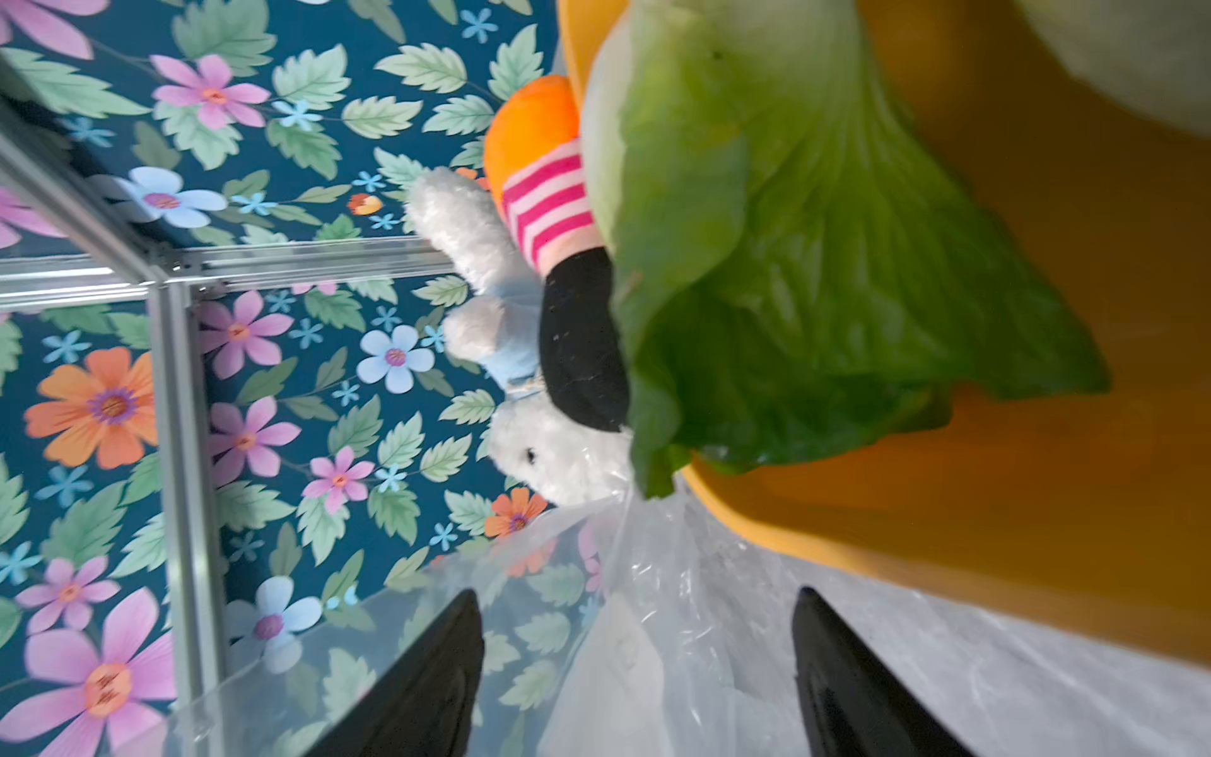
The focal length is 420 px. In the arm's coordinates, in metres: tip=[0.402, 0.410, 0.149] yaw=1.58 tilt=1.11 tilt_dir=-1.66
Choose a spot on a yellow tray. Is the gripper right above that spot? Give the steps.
Yellow tray: at (914, 522)
Going straight down, the gripper lands at: (813, 527)
Gap right in the image ≈ 0.017 m
Gap up in the image ≈ 0.011 m
Image right, in the arm's axes = (cos(yaw), sin(yaw)) = (cos(1.58), sin(1.58)) = (-0.009, 1.000)
Image up, in the arm's axes = (-sin(yaw), cos(yaw)) = (-1.000, -0.009)
Move = gap right × image right + gap up × image up = 0.017 × (-0.009, 1.000) + 0.011 × (-1.000, -0.009) = (-0.011, 0.017) m
Goal = tip + move = (0.402, 0.410) + (-0.011, 0.017) = (0.391, 0.427) m
Length of the move = √((-0.011)² + 0.017²) = 0.02025 m
Lined up (within 0.02 m)? 0.02025 ≥ 0.02, so no
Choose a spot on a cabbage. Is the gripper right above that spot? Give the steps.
Cabbage: at (822, 287)
Going straight down, the gripper lands at: (813, 527)
Gap right in the image ≈ 0.005 m
Gap up in the image ≈ 0.065 m
Image right, in the arm's axes = (cos(yaw), sin(yaw)) = (cos(1.58), sin(1.58)) = (-0.009, 1.000)
Image up, in the arm's axes = (-sin(yaw), cos(yaw)) = (-1.000, -0.009)
Move = gap right × image right + gap up × image up = 0.005 × (-0.009, 1.000) + 0.065 × (-1.000, -0.009) = (-0.065, 0.004) m
Goal = tip + move = (0.402, 0.410) + (-0.065, 0.004) = (0.337, 0.414) m
Length of the move = √((-0.065)² + 0.004²) = 0.065 m
Lined up (within 0.02 m)? 0.065 ≥ 0.02, so no
